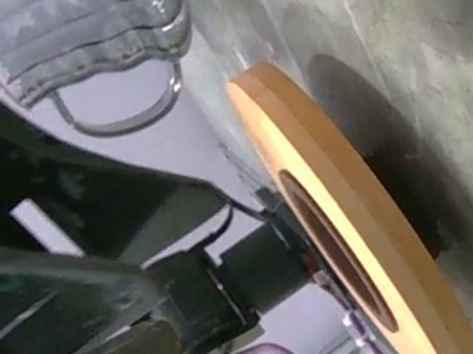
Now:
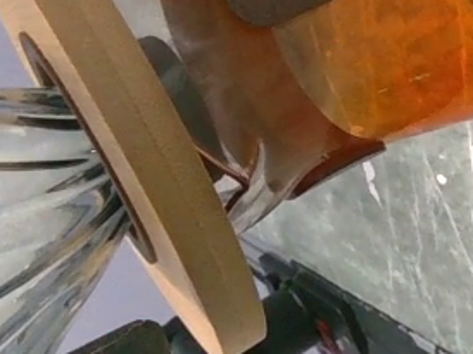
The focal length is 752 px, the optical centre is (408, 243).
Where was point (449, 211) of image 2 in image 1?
hidden
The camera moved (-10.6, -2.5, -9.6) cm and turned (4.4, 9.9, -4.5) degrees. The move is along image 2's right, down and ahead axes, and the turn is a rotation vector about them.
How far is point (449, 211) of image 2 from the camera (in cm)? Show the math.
Match in image 1: hidden, so can't triangulate
Estimated depth: about 37.0 cm
